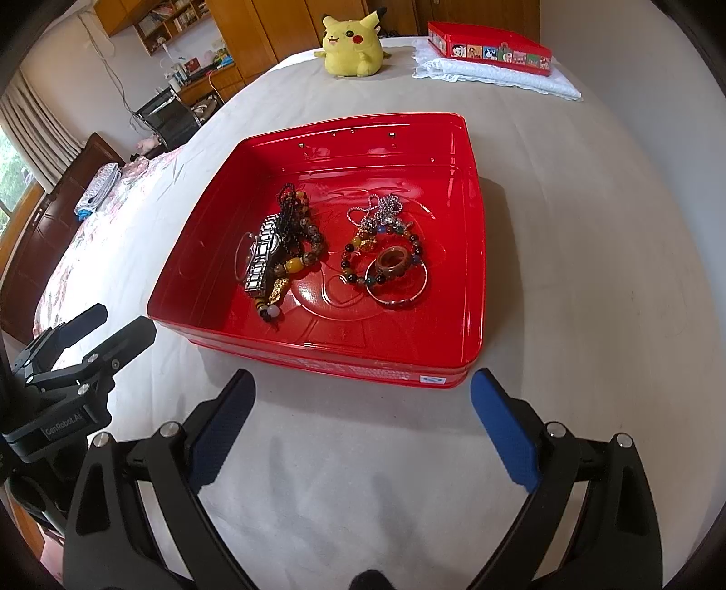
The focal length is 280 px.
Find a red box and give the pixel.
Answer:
[490, 46]

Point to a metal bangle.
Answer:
(399, 302)

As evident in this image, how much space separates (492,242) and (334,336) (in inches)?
6.07

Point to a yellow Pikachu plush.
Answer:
(351, 48)

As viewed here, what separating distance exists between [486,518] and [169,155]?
216.4 centimetres

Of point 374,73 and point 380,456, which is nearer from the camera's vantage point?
point 380,456

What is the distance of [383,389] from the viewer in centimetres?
18.7

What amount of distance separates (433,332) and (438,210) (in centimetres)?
11.9

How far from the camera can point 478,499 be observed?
0.138 metres

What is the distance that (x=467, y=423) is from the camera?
164mm

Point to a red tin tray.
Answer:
[472,227]

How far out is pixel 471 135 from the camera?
294 millimetres

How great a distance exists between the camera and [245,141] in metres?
0.269

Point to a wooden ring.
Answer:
(395, 263)

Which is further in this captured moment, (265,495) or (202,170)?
(202,170)

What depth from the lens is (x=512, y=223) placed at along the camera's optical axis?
0.223 metres

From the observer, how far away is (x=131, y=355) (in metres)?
0.112

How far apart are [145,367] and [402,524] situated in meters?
0.302

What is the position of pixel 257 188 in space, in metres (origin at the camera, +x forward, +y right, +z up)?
(0.307, -0.130, 0.135)

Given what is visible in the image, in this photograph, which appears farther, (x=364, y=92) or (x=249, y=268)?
(x=364, y=92)

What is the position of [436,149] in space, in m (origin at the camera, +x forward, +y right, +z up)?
(0.250, 0.074, 0.153)

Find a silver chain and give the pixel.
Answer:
(384, 209)

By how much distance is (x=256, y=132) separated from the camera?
16.08 inches
